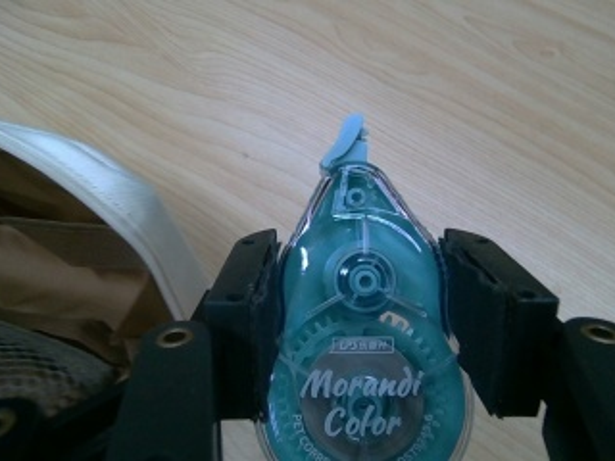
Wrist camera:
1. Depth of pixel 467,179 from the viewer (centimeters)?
Around 24.0 cm
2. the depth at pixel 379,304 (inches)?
Around 3.3 in
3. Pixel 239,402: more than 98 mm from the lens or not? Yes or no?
No
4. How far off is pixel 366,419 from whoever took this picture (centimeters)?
Around 8.1 cm
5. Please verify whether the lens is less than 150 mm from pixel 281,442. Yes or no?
Yes
